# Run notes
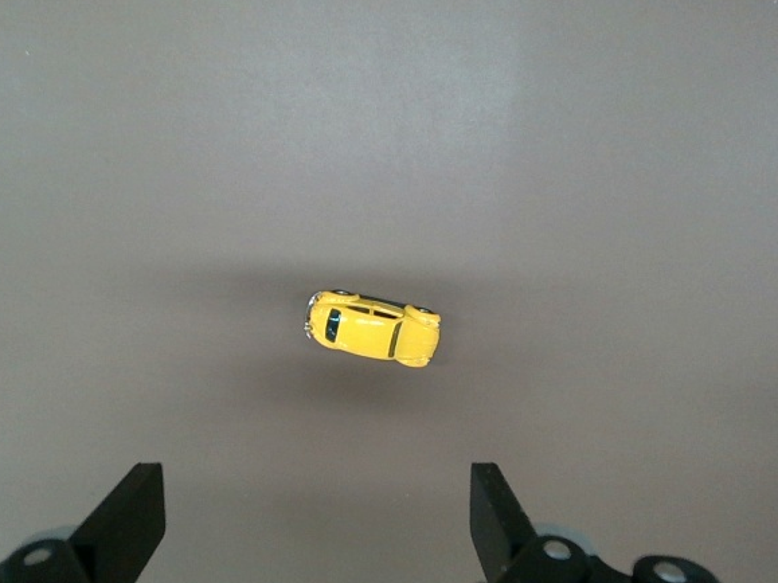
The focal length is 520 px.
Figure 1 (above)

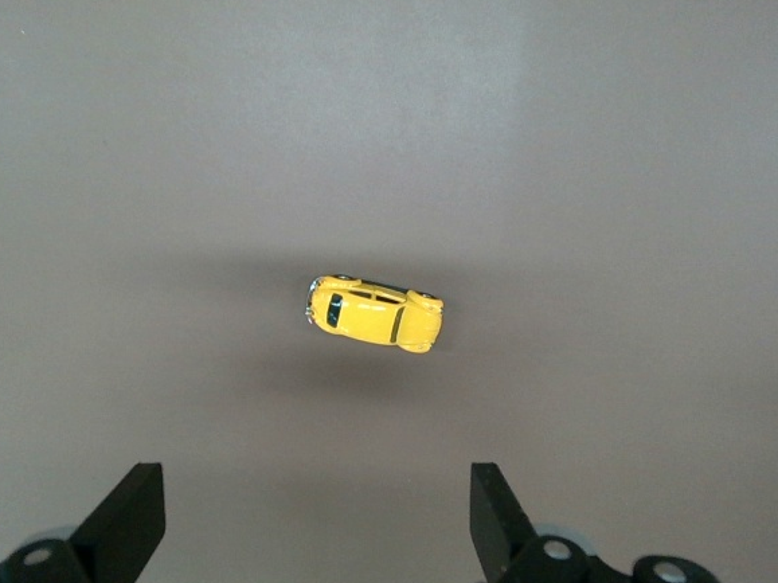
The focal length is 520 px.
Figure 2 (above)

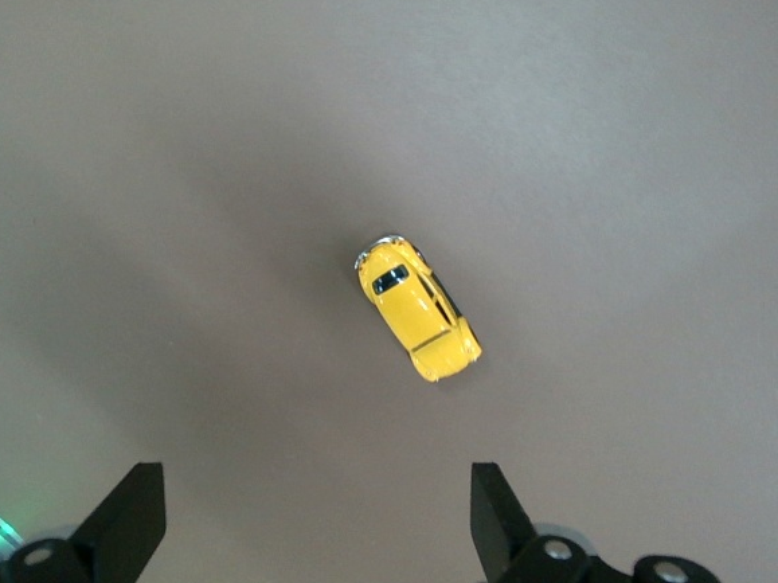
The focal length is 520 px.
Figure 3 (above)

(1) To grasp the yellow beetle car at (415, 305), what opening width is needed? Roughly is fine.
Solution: 0.05 meters
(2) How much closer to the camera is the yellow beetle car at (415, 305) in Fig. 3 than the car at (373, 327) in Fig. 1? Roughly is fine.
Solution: 0.06 meters
